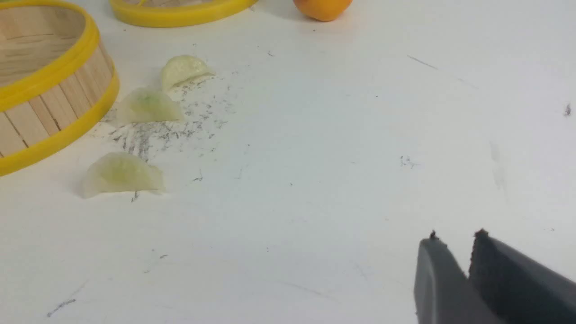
Query: What's the depth of the surface at (108, 274) in this frame? (in millimetres)
Result: Roughly 264 mm
Query: Is the surface at (483, 168) in front of the surface at (347, 35), as seen from the camera?
Result: Yes
Query: Distance of the surface at (177, 164) from the lens? (in millimetres)
Result: Roughly 337 mm
Query: depth from camera for the surface at (450, 208)
(in millimetres)
Result: Roughly 282 mm
Query: what is distance of the surface at (221, 249) to the camera
(in millimetres)
Result: Roughly 270 mm
Query: Is the surface at (103, 303) out past 480 mm from the camera?
Result: No
